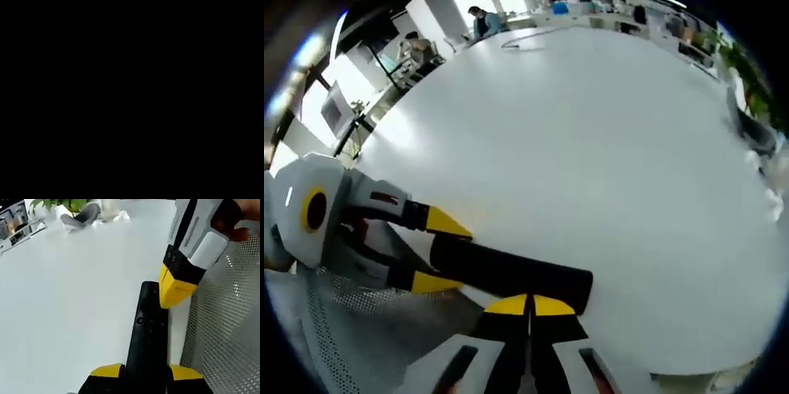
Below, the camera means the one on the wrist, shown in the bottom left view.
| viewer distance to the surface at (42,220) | 75.9 centimetres |
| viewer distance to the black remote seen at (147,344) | 13.1 centimetres |
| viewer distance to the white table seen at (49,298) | 21.1 centimetres |
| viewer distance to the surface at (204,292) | 18.2 centimetres |
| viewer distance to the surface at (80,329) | 16.3 centimetres |
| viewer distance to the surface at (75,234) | 44.4 centimetres |
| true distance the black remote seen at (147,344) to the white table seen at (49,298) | 18.4 centimetres |
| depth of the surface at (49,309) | 19.3 centimetres |
